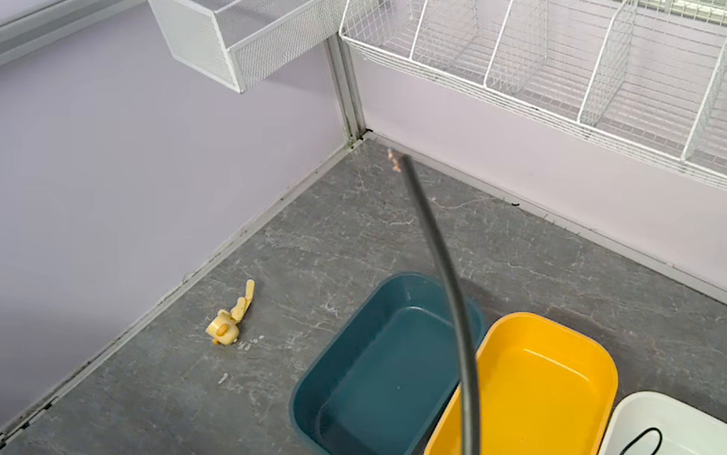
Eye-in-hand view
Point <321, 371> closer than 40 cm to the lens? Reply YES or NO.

NO

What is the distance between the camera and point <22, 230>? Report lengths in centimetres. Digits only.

72.6

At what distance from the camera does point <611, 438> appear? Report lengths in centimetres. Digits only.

50.6

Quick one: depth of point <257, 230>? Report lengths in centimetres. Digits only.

92.2

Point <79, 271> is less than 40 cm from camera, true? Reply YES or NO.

NO

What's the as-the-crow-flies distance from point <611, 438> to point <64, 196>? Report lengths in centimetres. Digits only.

72.9

